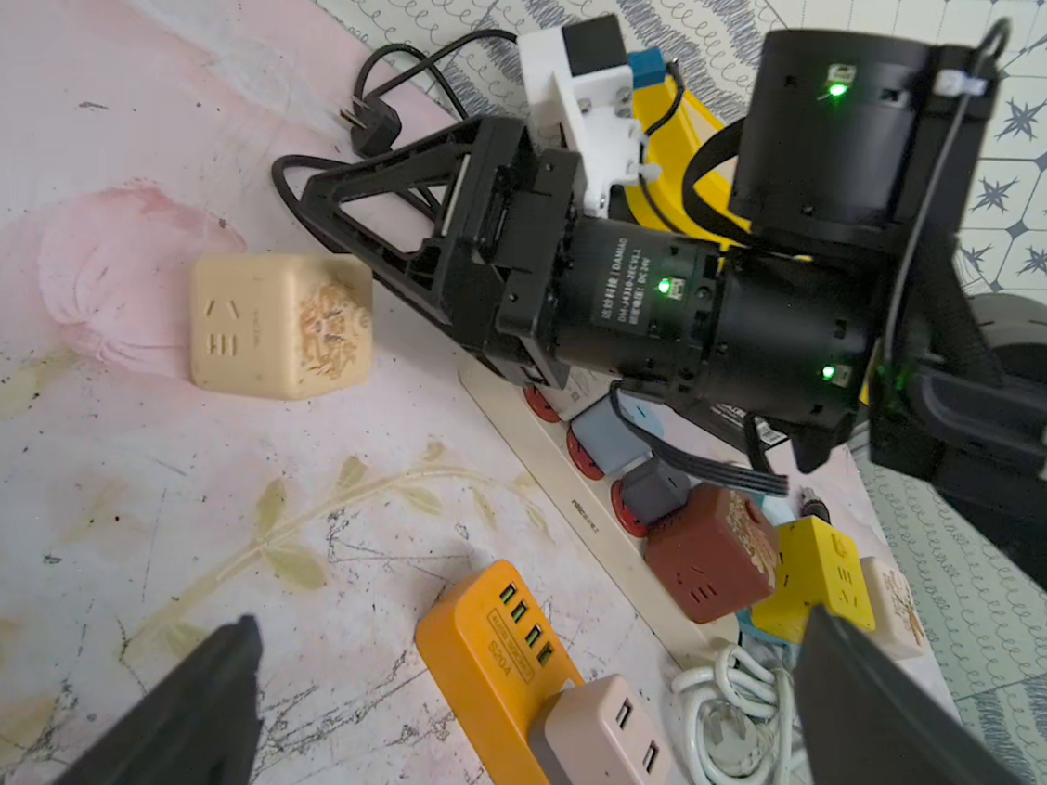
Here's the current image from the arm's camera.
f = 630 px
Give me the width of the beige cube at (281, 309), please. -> 3.0 inches.
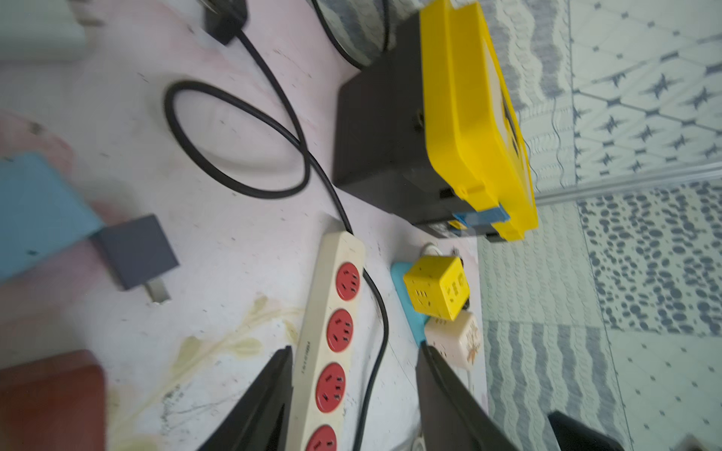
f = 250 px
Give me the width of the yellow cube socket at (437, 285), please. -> 3.1 inches.
